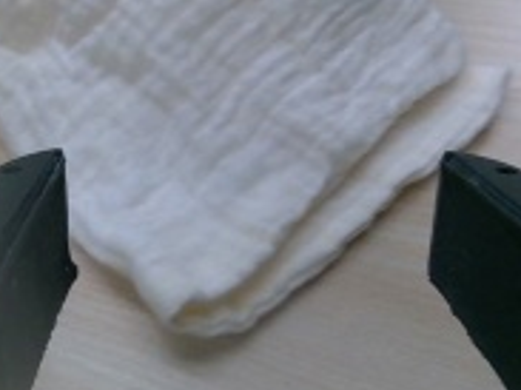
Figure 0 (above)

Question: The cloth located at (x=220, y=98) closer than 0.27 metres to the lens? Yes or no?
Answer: yes

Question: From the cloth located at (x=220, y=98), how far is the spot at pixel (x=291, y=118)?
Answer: approximately 0.027 metres

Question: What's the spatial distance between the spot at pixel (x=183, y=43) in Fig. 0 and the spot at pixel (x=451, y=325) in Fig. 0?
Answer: approximately 0.132 metres

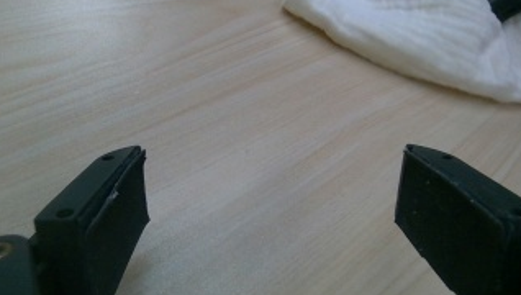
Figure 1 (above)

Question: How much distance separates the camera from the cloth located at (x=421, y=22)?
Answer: approximately 0.227 metres

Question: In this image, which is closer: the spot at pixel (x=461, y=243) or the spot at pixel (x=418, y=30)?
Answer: the spot at pixel (x=461, y=243)

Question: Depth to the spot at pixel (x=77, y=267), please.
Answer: approximately 0.063 metres

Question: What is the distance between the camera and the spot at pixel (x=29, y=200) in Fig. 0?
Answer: approximately 0.081 metres

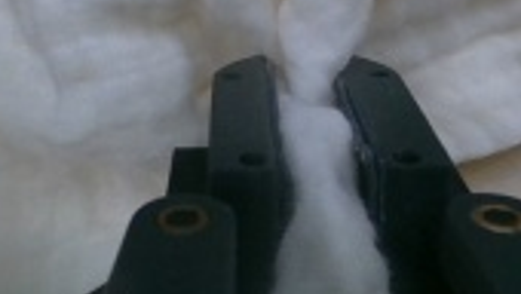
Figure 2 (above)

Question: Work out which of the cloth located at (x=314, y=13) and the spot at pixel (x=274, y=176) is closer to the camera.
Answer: the spot at pixel (x=274, y=176)

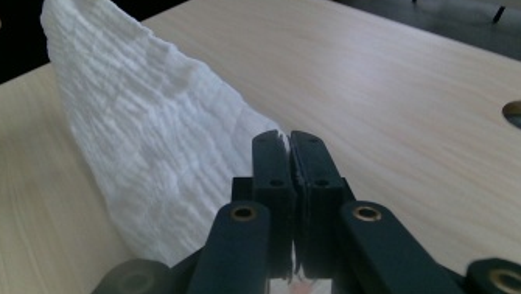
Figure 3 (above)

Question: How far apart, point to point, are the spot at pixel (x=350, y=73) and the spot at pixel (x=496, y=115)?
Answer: approximately 0.156 metres

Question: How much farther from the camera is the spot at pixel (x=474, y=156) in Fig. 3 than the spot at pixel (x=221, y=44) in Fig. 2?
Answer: 0.202 metres

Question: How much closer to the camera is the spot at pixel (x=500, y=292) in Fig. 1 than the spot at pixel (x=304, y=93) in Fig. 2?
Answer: 0.028 metres

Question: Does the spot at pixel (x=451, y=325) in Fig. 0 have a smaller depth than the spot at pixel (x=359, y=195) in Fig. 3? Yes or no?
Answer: yes

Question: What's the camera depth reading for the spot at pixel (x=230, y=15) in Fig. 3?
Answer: approximately 0.560 metres

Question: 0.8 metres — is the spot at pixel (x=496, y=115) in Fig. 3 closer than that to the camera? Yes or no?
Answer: yes

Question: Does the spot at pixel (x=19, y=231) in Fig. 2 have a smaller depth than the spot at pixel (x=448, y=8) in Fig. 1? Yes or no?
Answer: yes

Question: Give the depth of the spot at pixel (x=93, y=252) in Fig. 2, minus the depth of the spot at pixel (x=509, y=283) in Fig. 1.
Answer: 0.024 metres

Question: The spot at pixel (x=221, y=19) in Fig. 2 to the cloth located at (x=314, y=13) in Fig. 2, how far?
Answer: approximately 0.014 metres

